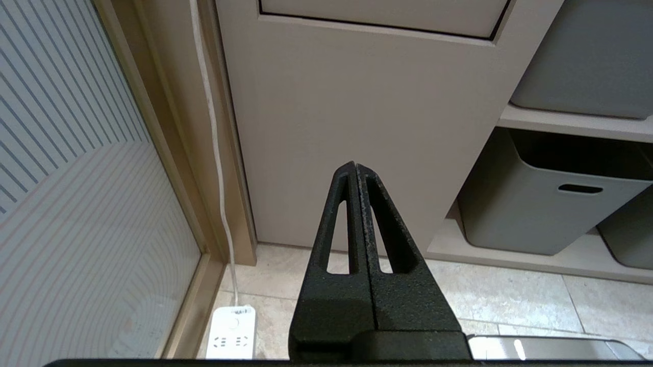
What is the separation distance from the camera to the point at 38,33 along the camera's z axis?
280 millimetres

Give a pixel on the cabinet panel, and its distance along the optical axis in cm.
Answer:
[357, 102], 50.7 cm

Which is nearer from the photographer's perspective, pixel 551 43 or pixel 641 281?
pixel 551 43

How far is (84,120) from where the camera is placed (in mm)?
345

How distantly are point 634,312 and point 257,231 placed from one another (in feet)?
3.061

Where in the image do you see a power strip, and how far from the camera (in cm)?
(231, 331), 69.3 cm

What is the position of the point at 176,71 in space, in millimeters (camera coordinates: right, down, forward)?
(-197, -155, 438)

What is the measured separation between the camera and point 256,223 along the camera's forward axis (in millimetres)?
813

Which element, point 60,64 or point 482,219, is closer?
point 60,64

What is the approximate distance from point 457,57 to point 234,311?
0.643 m

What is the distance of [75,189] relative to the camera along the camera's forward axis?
1.134ft

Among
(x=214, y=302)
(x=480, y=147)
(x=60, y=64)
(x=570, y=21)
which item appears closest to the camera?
(x=60, y=64)

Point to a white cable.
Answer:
(214, 128)

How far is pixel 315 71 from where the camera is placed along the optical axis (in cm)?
47.6

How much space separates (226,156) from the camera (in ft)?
1.897

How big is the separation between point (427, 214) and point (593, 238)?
53.8 cm

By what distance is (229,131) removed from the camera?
556mm

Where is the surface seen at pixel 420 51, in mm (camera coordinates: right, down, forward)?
(125, -181, 433)

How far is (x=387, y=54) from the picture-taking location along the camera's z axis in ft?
1.451

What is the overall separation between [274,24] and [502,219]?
626 mm
